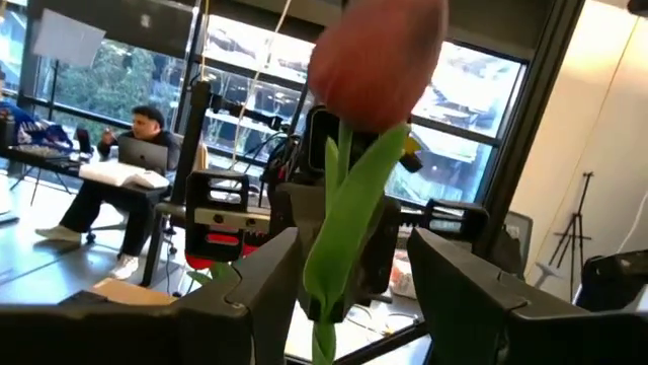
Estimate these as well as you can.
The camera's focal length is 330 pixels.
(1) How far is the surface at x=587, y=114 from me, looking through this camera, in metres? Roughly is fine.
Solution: 2.7 m
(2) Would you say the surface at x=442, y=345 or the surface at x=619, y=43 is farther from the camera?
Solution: The surface at x=619, y=43
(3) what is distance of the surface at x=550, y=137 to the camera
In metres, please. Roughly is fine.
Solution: 2.7 m
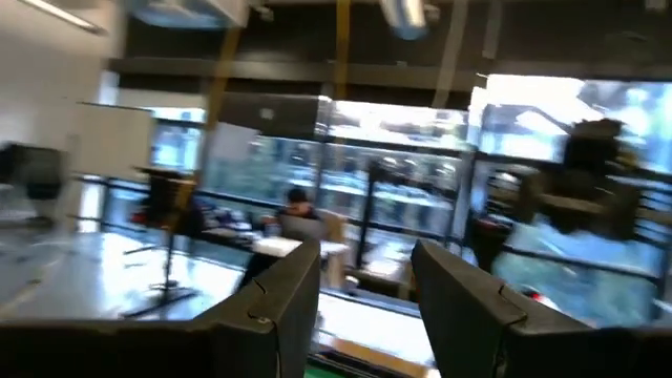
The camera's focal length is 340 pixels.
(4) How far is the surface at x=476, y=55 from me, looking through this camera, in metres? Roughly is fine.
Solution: 3.1 m
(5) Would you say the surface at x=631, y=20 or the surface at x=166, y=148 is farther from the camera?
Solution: The surface at x=166, y=148
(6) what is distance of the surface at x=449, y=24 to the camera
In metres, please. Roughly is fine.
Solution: 3.1 m
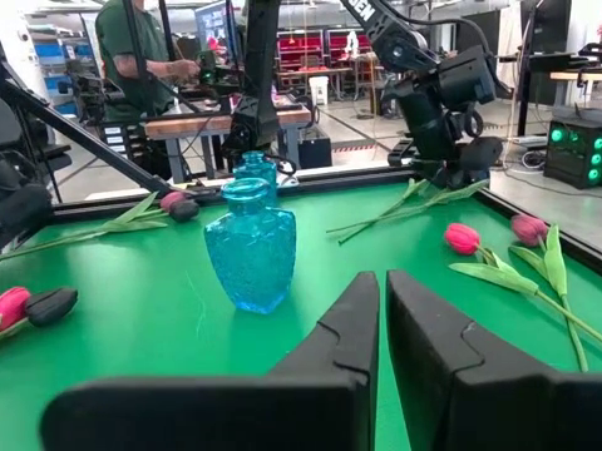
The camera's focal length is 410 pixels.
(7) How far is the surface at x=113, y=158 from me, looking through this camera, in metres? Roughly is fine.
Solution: 0.7 m
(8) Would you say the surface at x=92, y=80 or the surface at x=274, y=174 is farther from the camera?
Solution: The surface at x=92, y=80
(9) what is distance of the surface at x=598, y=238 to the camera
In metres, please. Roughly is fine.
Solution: 2.2 m
